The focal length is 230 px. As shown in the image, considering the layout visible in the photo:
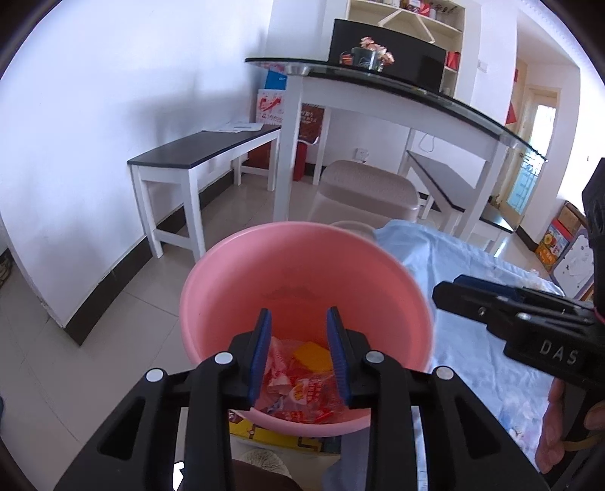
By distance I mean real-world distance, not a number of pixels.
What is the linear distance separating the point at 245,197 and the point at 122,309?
102.9 centimetres

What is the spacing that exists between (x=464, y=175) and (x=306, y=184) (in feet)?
4.370

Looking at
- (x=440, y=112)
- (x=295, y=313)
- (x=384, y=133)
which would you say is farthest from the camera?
(x=384, y=133)

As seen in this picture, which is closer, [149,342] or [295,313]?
[295,313]

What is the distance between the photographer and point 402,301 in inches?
9.01

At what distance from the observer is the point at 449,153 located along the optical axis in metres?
1.409

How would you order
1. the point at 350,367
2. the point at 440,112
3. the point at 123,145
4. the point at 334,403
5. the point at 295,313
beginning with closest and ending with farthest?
the point at 350,367, the point at 334,403, the point at 295,313, the point at 440,112, the point at 123,145

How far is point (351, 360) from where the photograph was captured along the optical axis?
80 mm

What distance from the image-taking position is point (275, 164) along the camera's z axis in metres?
1.413

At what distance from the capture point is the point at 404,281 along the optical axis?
23.0 cm

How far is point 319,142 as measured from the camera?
1501 mm

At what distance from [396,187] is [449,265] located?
0.339 meters

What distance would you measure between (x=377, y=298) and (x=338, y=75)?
51.4 centimetres

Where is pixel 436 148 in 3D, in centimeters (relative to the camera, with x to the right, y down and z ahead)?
(102.5, -81.7, 140.7)

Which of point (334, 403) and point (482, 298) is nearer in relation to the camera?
point (482, 298)

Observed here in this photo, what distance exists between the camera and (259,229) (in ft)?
0.828

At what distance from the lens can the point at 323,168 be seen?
1.767 meters

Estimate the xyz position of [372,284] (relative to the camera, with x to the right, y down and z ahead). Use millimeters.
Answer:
(85, 34, 269)

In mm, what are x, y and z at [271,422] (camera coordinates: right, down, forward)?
(-17, 96, 109)

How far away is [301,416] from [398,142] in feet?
5.990

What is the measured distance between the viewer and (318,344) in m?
0.360

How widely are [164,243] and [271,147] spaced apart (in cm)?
85.0

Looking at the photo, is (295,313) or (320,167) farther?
(320,167)
